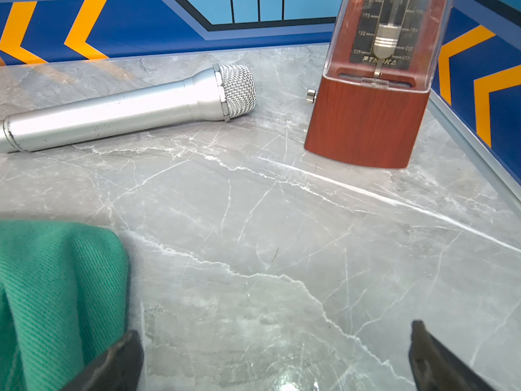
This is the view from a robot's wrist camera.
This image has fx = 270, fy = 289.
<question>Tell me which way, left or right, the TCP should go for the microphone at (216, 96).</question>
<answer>I'd say left.</answer>
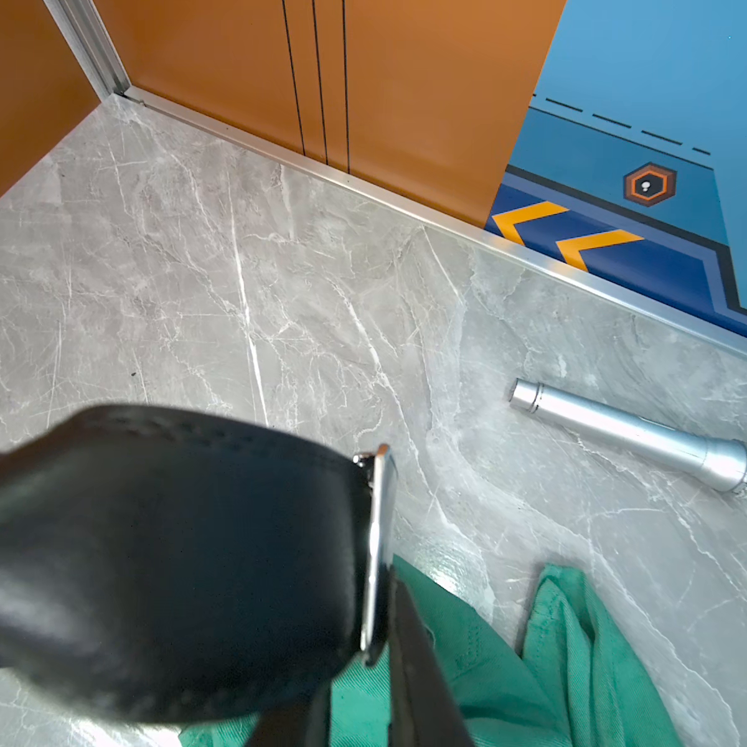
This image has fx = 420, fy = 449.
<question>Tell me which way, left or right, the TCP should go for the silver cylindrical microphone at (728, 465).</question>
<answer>I'd say right.</answer>
